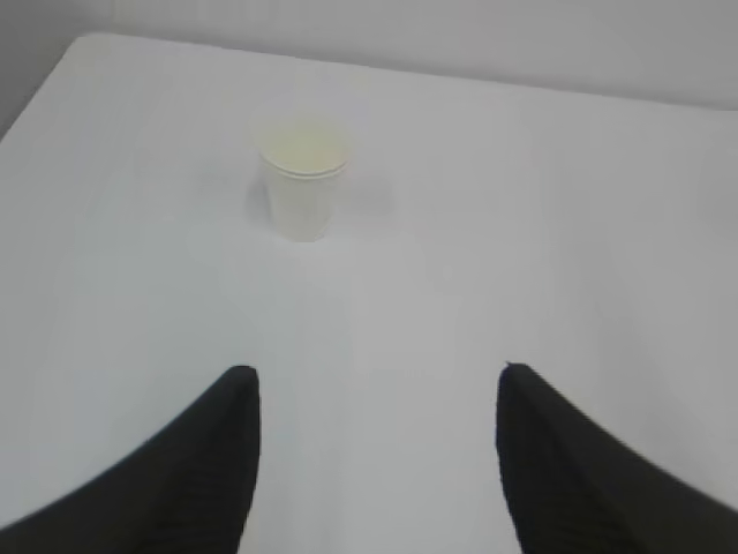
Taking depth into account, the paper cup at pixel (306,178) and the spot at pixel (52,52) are 518 mm apart.
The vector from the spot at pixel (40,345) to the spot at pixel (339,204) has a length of 272 mm.
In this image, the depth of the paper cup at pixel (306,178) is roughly 446 mm.
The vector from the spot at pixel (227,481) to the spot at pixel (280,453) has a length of 297 mm.
